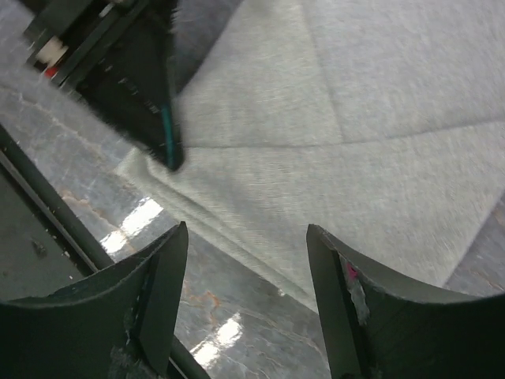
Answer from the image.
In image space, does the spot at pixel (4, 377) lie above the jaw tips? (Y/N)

N.

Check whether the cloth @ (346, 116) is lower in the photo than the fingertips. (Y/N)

N.

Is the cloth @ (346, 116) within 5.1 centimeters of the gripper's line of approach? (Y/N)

N.

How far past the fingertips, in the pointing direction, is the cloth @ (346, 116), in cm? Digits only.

11.7

